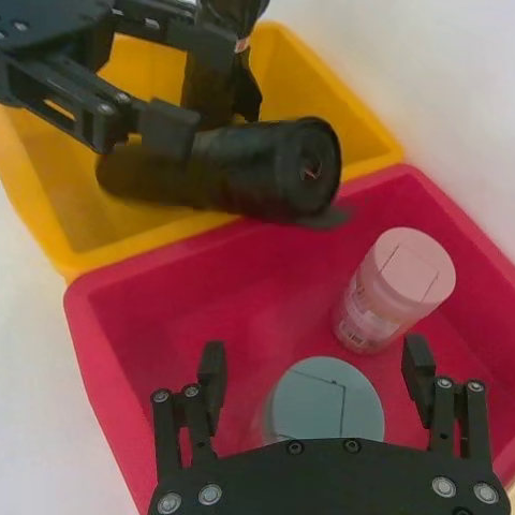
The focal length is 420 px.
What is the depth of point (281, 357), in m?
0.265
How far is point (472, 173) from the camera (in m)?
0.289
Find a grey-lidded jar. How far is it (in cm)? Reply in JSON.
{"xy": [323, 401], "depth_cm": 17.4}
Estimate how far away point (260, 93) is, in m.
0.340
